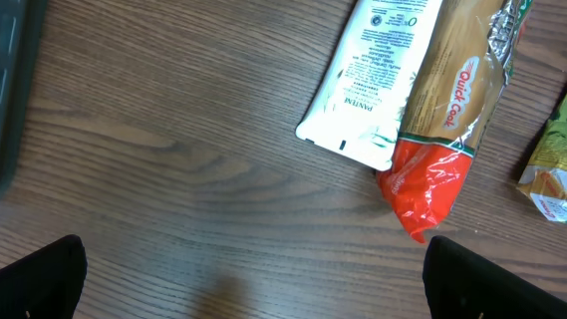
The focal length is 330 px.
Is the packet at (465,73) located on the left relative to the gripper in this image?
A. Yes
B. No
B
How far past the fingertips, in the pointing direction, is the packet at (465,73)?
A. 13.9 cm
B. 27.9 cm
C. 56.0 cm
A
